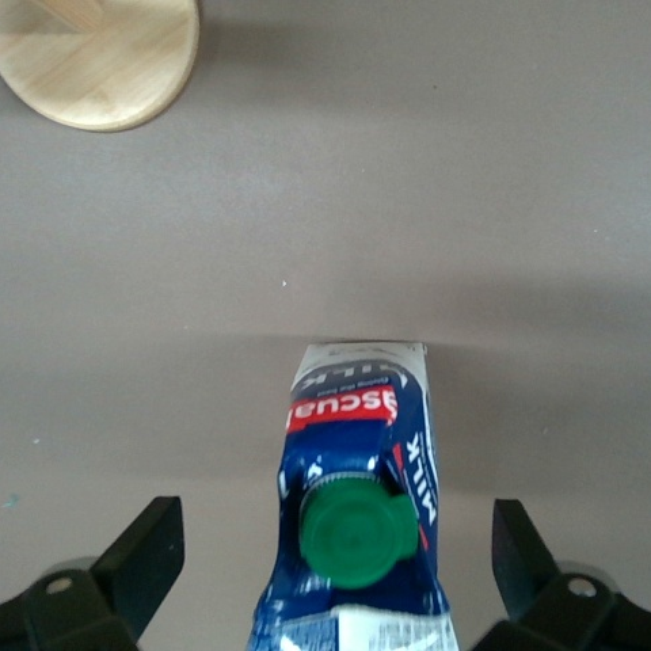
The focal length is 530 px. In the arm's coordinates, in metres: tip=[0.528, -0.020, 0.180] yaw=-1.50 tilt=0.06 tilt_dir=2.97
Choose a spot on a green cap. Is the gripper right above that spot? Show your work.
Green cap: at (358, 529)
Going straight down, the gripper lands at: (337, 530)
Offset right in the picture ≈ 0.006 m
Offset up in the picture ≈ 0.005 m
Picture right, in the arm's axes = (cos(yaw), sin(yaw)) = (cos(-1.50), sin(-1.50)) = (0.071, -0.997)
Picture up, in the arm's axes = (-sin(yaw), cos(yaw)) = (0.997, 0.071)
Move = offset right × picture right + offset up × picture up = 0.006 × (0.071, -0.997) + 0.005 × (0.997, 0.071) = (0.005, -0.006) m
Goal = tip + move = (0.528, -0.020) + (0.005, -0.006) = (0.533, -0.026) m
Distance to move = √(0.005² + (-0.006)²) = 0.008 m
Lined up (within 0.02 m)? 0.008 < 0.02, so yes
